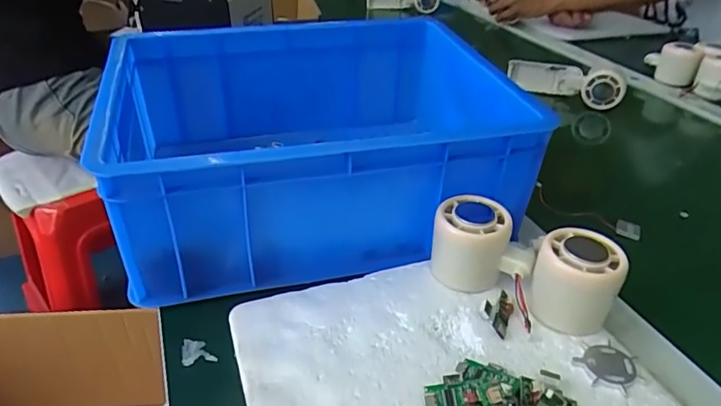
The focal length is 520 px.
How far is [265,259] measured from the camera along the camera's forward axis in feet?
1.33

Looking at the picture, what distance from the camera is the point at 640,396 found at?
0.32m

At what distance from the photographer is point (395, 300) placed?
0.39 m

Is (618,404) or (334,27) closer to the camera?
(618,404)

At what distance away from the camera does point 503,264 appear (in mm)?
384

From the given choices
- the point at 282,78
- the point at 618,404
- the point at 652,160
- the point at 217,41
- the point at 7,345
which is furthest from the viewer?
the point at 652,160

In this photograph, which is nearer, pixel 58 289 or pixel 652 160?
pixel 58 289

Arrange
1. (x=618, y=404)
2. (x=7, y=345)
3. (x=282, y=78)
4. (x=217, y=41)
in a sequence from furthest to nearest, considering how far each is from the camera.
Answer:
(x=7, y=345)
(x=282, y=78)
(x=217, y=41)
(x=618, y=404)

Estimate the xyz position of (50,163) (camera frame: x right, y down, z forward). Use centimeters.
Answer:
(-62.5, -8.1, 105.2)

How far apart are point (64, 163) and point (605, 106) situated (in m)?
0.99

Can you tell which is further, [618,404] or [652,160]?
[652,160]

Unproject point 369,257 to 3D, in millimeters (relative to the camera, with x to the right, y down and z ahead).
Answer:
(7, 45, 432)

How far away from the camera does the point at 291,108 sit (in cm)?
63.2

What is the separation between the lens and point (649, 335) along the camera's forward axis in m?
0.39

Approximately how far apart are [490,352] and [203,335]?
0.20 metres

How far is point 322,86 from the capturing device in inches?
23.99

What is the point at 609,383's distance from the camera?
0.33 m

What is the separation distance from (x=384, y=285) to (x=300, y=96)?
30.1cm

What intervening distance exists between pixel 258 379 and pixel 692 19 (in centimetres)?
115.5

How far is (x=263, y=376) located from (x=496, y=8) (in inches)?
36.46

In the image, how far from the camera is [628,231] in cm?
48.7

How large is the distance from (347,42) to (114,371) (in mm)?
816

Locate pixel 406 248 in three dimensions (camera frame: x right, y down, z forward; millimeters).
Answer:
(38, 38, 439)
